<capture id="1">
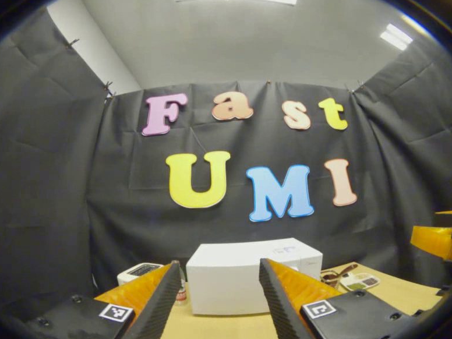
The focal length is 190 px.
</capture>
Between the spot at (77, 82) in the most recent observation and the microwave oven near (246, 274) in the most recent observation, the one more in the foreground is the microwave oven near (246, 274) in the most recent observation.
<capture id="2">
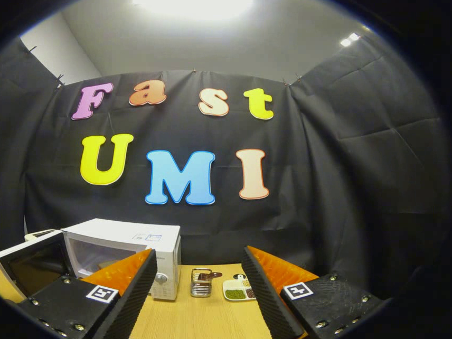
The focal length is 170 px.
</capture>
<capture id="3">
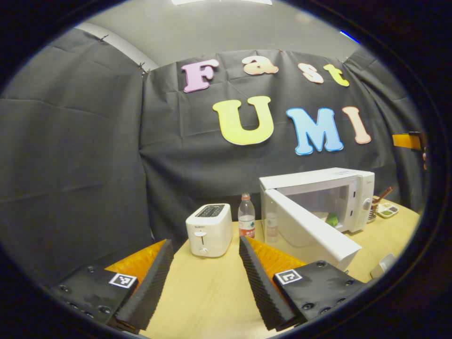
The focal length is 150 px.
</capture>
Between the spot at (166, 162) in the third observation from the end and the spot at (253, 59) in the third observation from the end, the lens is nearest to the spot at (166, 162) in the third observation from the end.
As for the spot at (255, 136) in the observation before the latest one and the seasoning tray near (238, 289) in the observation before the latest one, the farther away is the spot at (255, 136) in the observation before the latest one.
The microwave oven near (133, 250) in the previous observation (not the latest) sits 376 millimetres from the camera.
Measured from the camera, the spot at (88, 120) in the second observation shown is 739 millimetres away.
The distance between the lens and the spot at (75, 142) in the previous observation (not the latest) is 695 millimetres.
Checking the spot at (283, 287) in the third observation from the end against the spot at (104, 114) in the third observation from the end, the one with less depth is the spot at (283, 287) in the third observation from the end.
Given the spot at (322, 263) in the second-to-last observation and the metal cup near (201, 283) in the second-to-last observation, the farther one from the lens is the spot at (322, 263) in the second-to-last observation.
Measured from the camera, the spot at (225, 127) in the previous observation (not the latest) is 932 millimetres away.
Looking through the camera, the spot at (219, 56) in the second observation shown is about 1807 millimetres away.
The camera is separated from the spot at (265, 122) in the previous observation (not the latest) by 999 millimetres.
